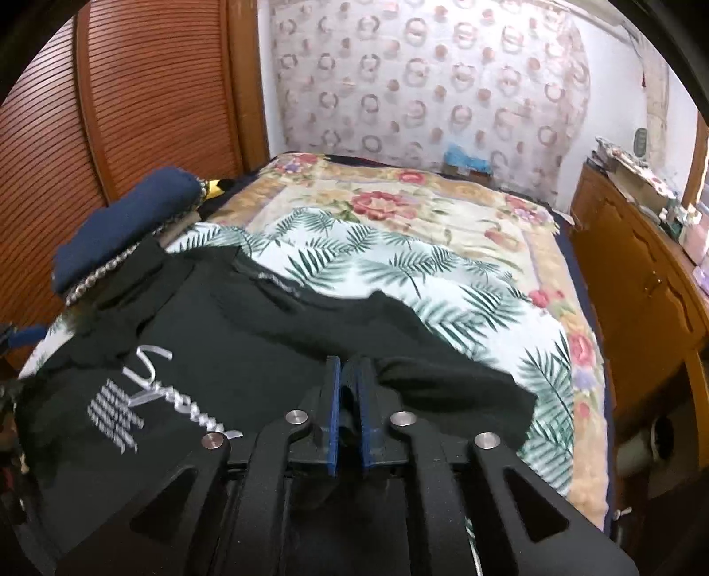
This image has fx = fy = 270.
Which is at less depth: the surface at [523, 450] or the surface at [377, 417]? Tell me briefly.
The surface at [377, 417], by the look of it.
At what distance from the camera does the surface at [287, 300] appear? Tell me briefly.
Roughly 0.263 m from the viewpoint.
Along the viewing direction, how far away is the surface at [254, 224]? Tell me briefly.
Its depth is about 0.869 m.
The surface at [482, 121] is how far from the camera? Tell me briefly.
Estimated at 1.369 m.
I'd like the distance from the camera to the surface at [291, 337]. Tell me briefly.
Somewhere near 0.233 m.
How far from the camera would you say the surface at [298, 117] is? Tell me briefly.
The surface at [298, 117] sits about 1.799 m away.
how far between the surface at [482, 121] and the surface at [287, 300]
Tell me briefly.
It's about 1.855 m.
